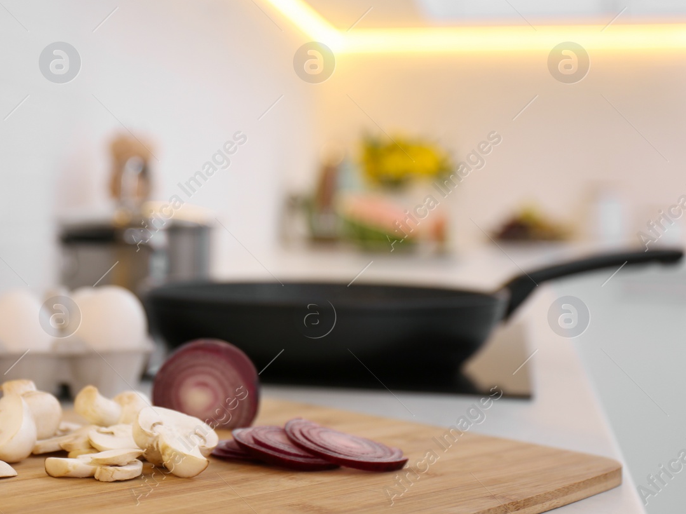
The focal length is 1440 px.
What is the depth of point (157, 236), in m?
1.344
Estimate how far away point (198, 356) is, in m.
0.848
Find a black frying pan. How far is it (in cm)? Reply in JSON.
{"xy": [358, 319], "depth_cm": 96.7}
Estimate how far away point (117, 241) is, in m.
1.329
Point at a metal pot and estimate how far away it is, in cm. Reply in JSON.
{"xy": [134, 252], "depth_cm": 132.9}
